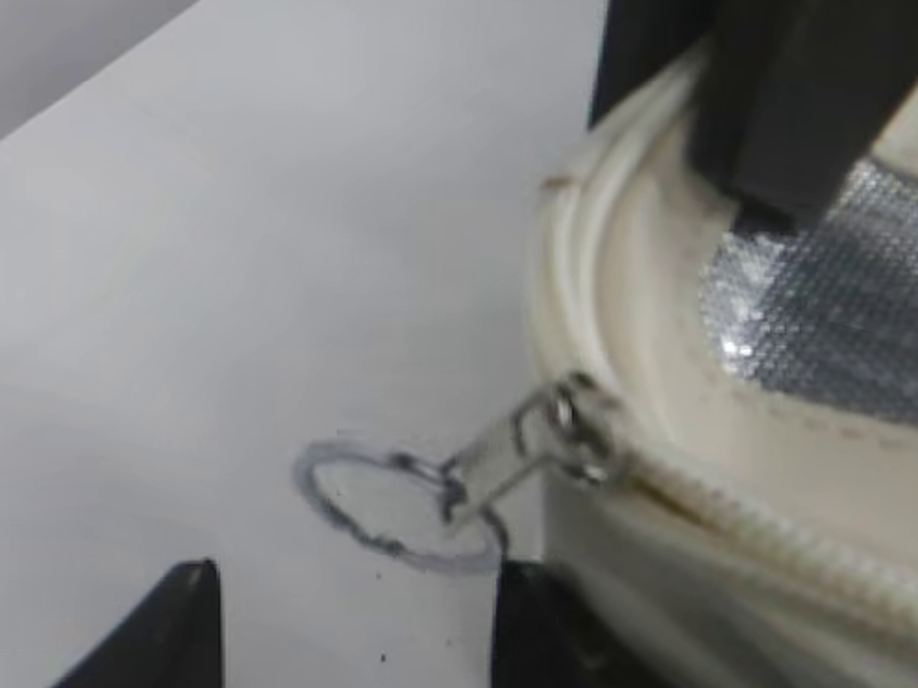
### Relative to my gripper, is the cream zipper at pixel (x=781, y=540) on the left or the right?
right

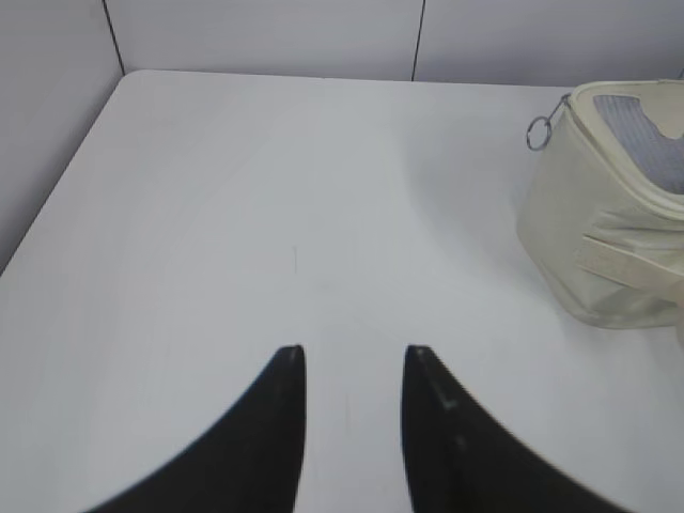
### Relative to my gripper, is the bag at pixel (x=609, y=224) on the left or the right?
right

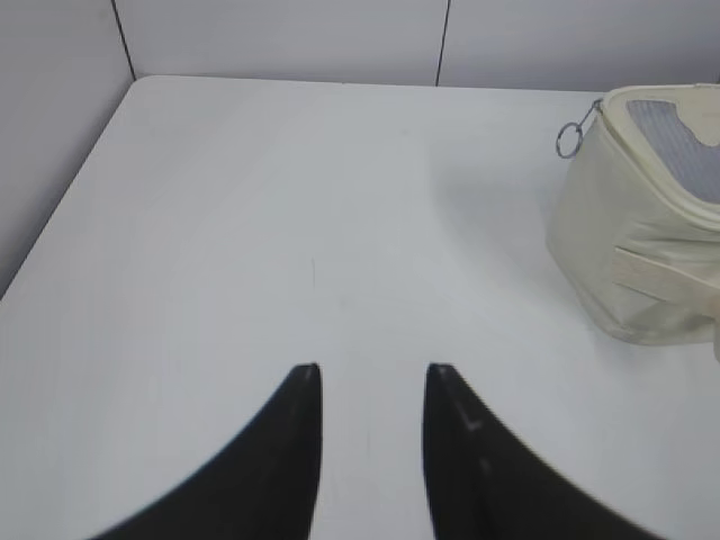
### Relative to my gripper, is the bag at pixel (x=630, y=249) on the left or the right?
right

